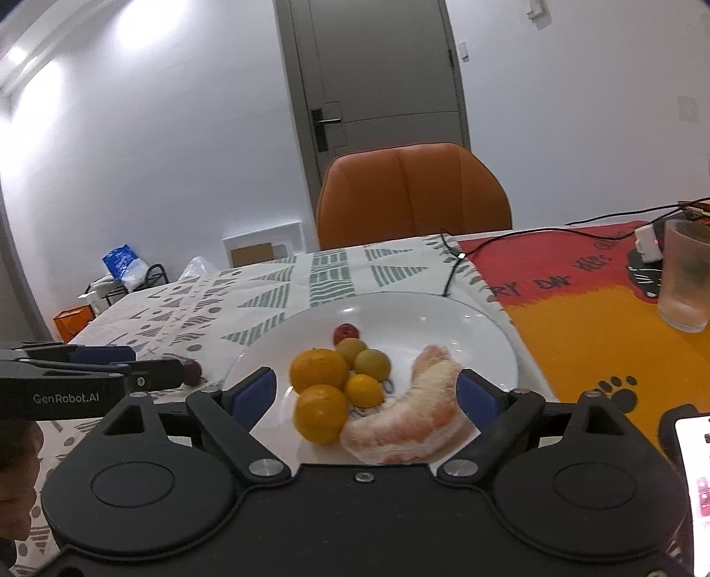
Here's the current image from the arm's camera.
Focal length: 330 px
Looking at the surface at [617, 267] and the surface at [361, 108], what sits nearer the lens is the surface at [617, 267].
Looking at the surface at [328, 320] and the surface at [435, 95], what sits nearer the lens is the surface at [328, 320].
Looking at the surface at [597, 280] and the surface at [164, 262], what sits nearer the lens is the surface at [597, 280].
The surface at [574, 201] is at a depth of 0.834 meters.
